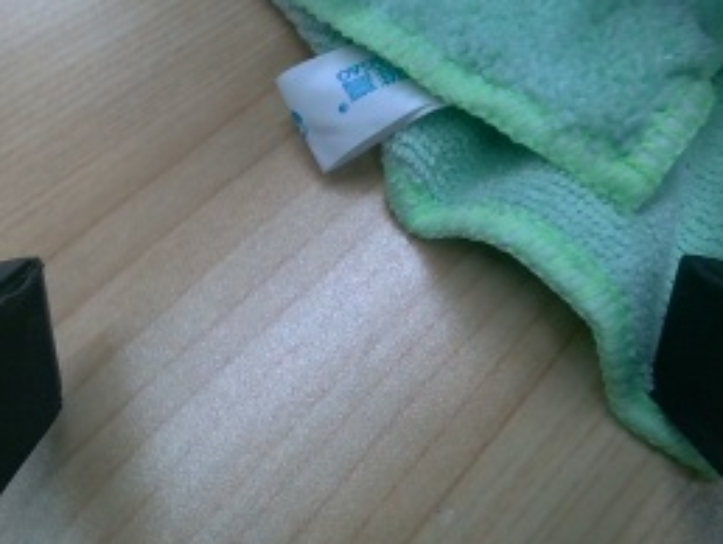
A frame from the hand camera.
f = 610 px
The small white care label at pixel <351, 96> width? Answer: approximately 2.1 centimeters
